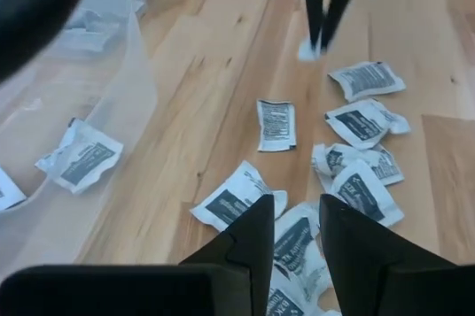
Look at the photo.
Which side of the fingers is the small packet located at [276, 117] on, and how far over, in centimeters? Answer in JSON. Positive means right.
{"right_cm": -0.7}

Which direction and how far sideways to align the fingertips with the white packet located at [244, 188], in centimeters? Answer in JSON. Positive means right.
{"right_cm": -2.9}

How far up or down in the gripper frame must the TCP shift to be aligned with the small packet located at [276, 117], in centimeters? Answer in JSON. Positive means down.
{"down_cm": -0.8}

